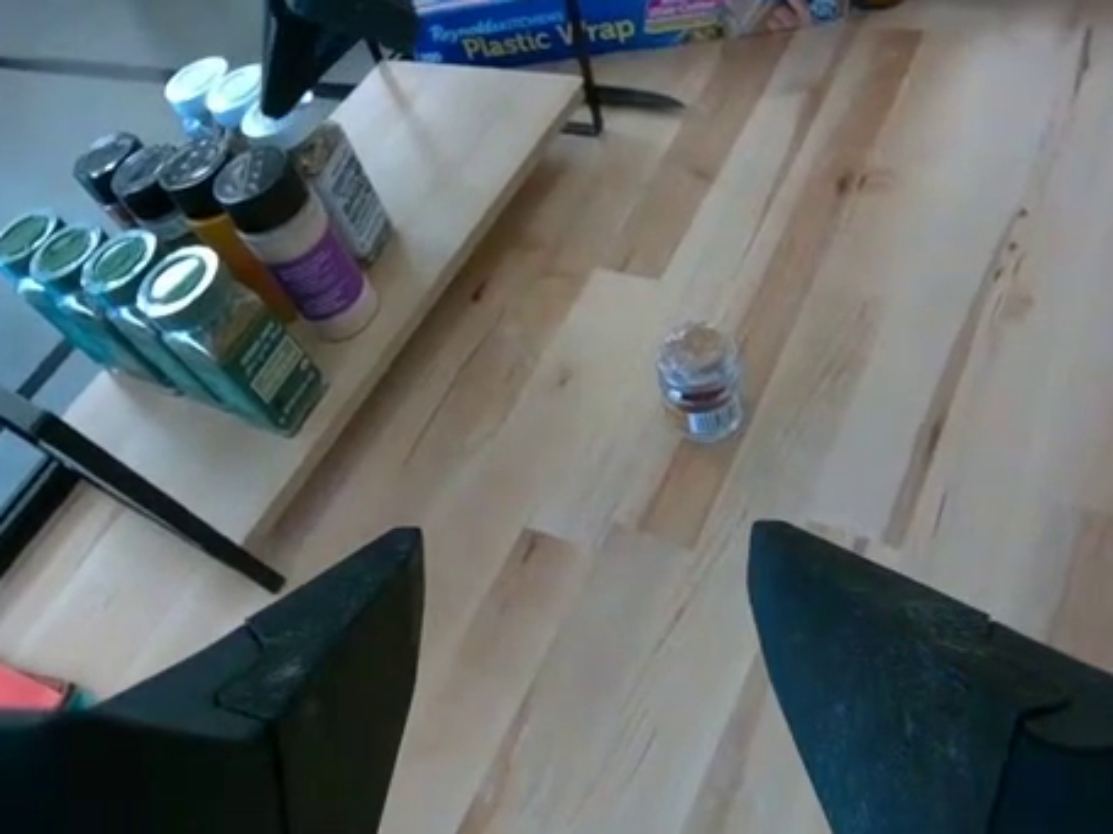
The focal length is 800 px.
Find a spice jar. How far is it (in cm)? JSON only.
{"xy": [306, 135], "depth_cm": 44.4}
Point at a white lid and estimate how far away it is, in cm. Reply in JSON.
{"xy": [187, 89], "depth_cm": 48.8}
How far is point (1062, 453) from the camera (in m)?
0.362
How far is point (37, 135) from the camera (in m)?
2.834
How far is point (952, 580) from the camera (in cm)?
34.7
